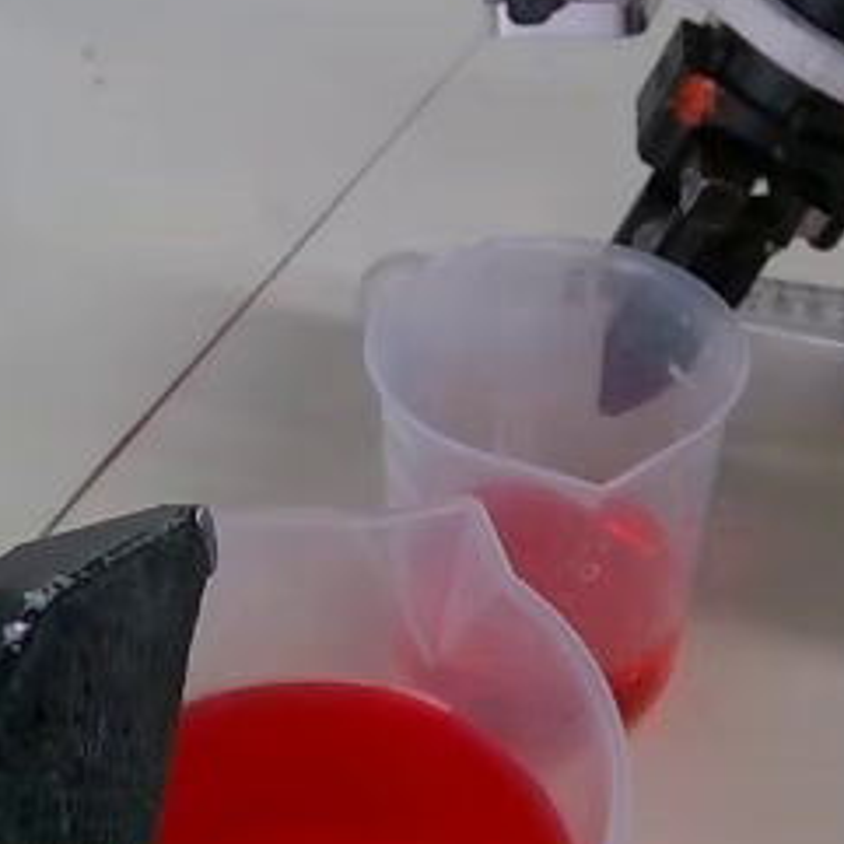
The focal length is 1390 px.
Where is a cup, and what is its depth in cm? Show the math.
Position in the image: (600, 429)
Edge pixels: (385, 425), (708, 505)
Span in pixels = sqrt((708 - 385)^2 + (505 - 425)^2) = 333 px
Actual span ≈ 6.7 cm
Distance from the camera = focal length * actual span / span in pixels = 1390 * 6.7 / 333 = 28.0 cm
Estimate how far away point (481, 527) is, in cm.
21.1
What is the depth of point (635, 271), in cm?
28.6
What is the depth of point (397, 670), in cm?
22.3
